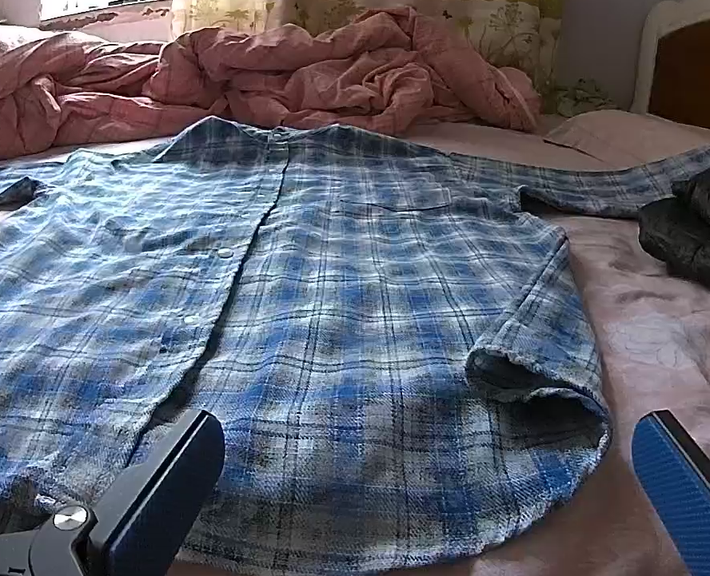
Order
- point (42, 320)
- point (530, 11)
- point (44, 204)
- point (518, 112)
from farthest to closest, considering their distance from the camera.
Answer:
point (530, 11), point (518, 112), point (44, 204), point (42, 320)

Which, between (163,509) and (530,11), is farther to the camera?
(530,11)

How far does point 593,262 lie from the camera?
0.397m

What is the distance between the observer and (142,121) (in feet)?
2.861

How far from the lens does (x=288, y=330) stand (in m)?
0.271

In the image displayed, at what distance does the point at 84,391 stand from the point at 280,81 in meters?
0.881

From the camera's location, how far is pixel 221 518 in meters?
0.161

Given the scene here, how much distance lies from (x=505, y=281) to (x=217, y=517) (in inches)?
9.88

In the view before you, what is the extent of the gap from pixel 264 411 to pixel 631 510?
0.511 ft

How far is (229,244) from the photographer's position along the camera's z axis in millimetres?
395

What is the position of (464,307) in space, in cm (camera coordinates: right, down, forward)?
(6.7, 1.2, 29.8)

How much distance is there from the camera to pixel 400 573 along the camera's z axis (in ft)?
0.506

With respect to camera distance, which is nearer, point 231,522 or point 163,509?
point 163,509

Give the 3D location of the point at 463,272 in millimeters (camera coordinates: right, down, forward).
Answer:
(79, -11, 356)

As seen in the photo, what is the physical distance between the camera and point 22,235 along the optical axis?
422mm

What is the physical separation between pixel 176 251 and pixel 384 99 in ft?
2.137

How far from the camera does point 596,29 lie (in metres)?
1.324

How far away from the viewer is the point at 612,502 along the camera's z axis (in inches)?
6.50

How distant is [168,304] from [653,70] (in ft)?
5.303

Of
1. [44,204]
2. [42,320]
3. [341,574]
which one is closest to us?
[341,574]

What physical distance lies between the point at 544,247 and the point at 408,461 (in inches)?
11.41

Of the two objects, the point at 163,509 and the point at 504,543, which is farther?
the point at 504,543

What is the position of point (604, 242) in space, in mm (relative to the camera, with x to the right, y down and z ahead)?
(248, -45, 447)
